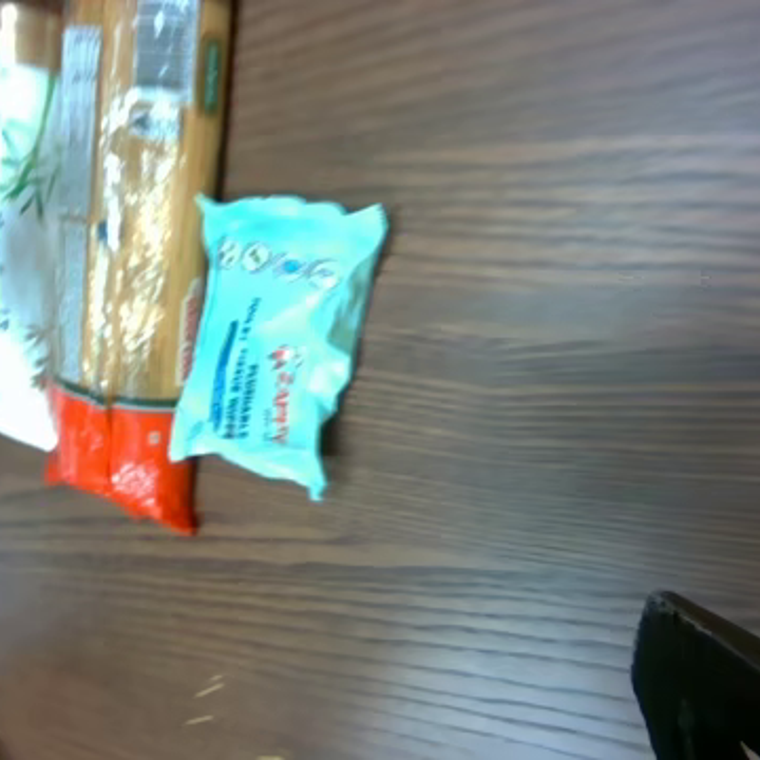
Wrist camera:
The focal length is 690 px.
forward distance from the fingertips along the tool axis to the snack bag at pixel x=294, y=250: 20.9 centimeters
